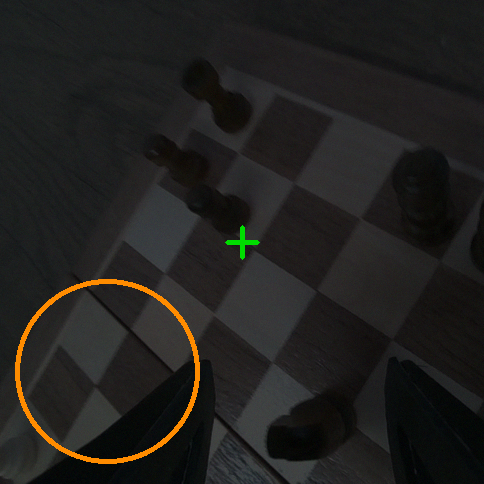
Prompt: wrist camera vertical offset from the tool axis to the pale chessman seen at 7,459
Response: down 82 mm

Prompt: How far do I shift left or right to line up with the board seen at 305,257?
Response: right 2 mm

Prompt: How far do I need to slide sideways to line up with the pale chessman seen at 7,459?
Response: left 123 mm

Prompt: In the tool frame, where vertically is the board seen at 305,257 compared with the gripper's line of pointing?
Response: up 5 mm

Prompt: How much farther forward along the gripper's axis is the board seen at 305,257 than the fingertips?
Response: 57 mm

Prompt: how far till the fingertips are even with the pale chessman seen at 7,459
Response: 38 mm

